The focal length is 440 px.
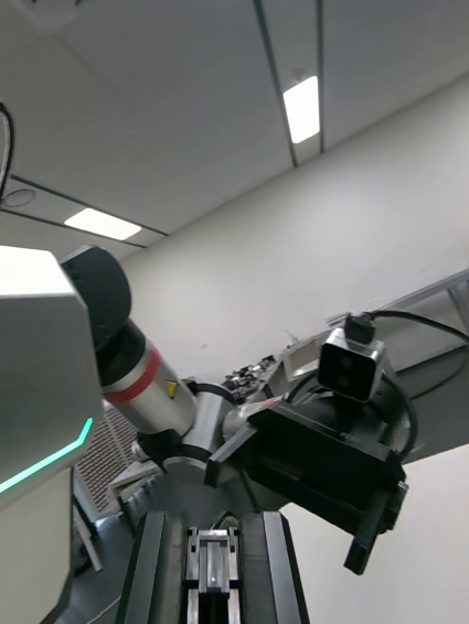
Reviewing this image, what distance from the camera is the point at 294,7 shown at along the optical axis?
251.3 cm

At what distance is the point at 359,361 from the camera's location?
0.31 meters

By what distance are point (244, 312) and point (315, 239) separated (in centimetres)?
114.4

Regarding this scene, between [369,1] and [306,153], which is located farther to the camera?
[306,153]

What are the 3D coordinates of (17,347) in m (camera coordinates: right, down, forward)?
(-0.130, 0.021, 0.254)

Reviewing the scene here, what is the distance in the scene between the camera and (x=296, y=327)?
16.090 feet

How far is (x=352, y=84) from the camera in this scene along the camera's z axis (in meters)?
3.72

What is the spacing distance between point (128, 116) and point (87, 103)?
35.4cm

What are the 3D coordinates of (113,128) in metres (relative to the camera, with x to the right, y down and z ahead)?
(-0.810, -1.228, 2.861)

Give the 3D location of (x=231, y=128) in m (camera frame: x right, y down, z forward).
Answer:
(-0.029, -1.512, 3.564)

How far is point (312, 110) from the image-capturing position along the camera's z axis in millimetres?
3862

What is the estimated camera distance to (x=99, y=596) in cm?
274.7

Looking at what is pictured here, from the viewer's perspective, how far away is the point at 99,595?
2764 millimetres

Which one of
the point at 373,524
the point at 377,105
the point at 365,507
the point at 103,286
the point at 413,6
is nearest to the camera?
the point at 373,524

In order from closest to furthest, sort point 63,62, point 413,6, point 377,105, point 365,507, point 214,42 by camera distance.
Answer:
point 365,507, point 63,62, point 214,42, point 413,6, point 377,105

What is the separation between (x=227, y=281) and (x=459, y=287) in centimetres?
246.4

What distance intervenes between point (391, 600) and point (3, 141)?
2.87 metres

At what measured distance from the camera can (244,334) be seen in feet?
16.67

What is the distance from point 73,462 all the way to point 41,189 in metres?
3.37

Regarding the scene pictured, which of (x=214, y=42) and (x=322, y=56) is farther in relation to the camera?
(x=322, y=56)

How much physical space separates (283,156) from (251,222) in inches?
33.58

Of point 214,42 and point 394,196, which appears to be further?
point 394,196

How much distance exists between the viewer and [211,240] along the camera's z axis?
5.22 metres
